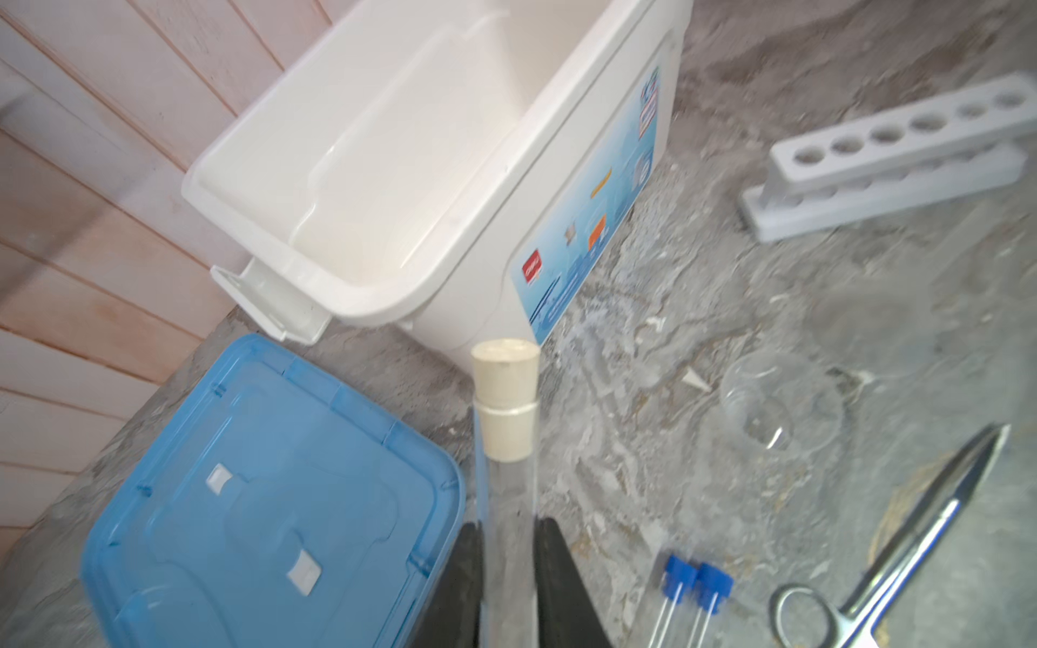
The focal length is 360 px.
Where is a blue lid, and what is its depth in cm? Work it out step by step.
Position in the image: (678, 579)
Edges: (667, 597), (685, 562)
Size in the image = sqrt((685 - 667)^2 + (597 - 562)^2) = 39 px
Real size: about 2.0 cm
Depth = focal length * real size / size in the image = 360 * 2.0 / 39 = 18.5 cm
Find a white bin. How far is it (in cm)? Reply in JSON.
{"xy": [423, 183], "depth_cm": 37.1}
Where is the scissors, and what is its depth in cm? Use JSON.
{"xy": [855, 619], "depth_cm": 18.1}
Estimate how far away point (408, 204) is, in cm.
36.7
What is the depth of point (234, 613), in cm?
27.6
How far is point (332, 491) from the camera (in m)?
0.296
